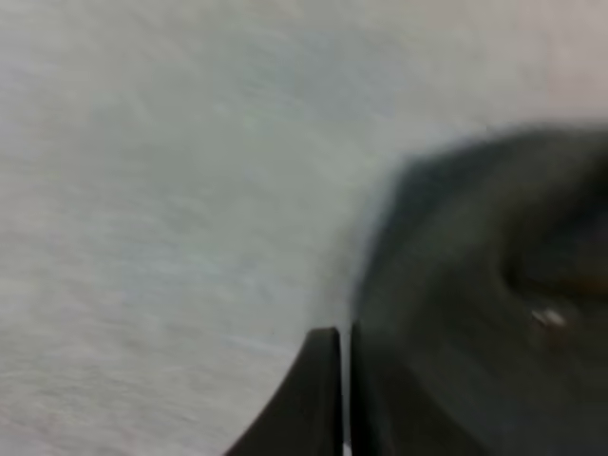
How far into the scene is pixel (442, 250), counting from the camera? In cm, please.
33.3 centimetres
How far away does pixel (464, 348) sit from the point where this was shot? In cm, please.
32.2 centimetres
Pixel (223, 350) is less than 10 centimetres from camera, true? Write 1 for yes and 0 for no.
0
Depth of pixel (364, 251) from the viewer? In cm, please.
33.5 centimetres
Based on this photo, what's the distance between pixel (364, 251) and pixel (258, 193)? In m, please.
0.073 metres
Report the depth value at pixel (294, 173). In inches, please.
13.8 inches
